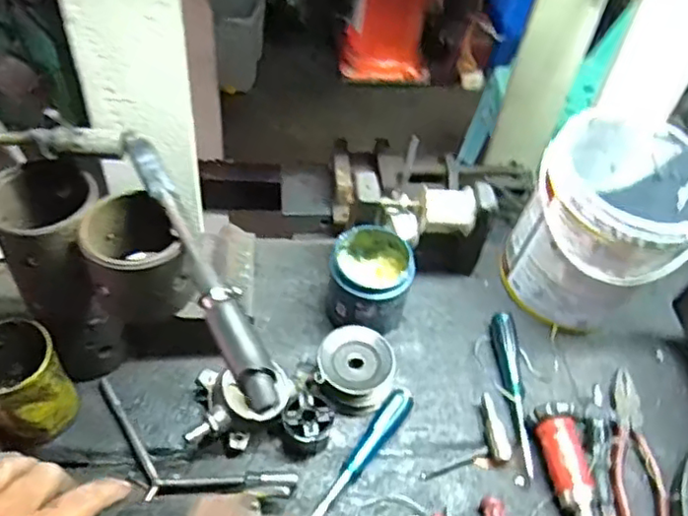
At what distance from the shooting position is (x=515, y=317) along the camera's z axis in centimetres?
78.2

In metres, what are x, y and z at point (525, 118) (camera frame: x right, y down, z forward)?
(0.347, -0.266, 1.207)

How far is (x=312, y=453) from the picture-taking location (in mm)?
648

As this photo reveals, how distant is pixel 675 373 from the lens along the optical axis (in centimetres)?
74.2

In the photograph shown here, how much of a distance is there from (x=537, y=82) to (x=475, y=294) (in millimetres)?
557

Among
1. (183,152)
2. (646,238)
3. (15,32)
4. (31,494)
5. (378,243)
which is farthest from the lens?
(15,32)

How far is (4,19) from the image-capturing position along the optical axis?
1822mm

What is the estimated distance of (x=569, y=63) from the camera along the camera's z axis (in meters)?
1.13

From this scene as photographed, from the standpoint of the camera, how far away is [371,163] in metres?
1.11

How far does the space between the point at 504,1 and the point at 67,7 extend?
2.08m

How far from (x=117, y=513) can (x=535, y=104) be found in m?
1.03

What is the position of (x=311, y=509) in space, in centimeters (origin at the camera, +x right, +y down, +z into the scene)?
(-3.1, 24.2, 60.9)

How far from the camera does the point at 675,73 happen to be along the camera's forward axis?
0.80 meters

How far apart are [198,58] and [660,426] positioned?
87.7 centimetres

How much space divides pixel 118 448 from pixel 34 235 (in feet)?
0.79

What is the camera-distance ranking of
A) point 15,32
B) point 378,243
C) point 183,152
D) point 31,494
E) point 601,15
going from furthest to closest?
point 15,32, point 601,15, point 183,152, point 378,243, point 31,494

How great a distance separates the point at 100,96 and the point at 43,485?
54.3cm

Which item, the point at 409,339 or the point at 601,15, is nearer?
the point at 409,339

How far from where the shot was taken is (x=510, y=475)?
64.9 cm

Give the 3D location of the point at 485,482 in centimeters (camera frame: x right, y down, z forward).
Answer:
(14.4, 22.9, 64.5)

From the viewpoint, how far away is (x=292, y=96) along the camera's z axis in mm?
2401

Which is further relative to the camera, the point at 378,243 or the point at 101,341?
the point at 378,243

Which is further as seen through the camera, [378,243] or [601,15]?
[601,15]
